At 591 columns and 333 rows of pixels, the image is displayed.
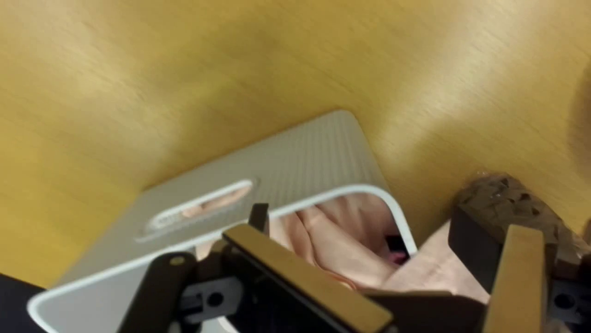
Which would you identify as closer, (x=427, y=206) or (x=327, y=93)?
(x=327, y=93)

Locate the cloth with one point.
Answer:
[341, 247]

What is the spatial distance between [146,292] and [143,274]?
32.9 centimetres

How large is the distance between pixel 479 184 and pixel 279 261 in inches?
13.11

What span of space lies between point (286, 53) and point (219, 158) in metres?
0.134

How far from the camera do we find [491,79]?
1.022 feet

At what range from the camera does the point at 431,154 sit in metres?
0.355

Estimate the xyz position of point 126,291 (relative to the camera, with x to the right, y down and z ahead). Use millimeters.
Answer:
(-178, 128, 353)

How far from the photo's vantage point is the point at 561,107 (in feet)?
1.056

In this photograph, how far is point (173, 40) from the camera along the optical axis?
1.015ft

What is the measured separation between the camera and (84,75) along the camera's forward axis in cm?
33.2

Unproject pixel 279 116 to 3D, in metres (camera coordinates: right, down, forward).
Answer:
(-0.018, -0.052, 0.342)

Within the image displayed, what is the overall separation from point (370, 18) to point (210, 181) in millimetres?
203

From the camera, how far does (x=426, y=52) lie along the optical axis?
11.90 inches

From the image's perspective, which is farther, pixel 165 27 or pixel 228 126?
pixel 228 126

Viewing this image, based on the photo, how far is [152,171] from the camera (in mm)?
384

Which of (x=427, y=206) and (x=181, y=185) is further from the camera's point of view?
(x=427, y=206)

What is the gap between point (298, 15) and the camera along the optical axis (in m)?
0.292
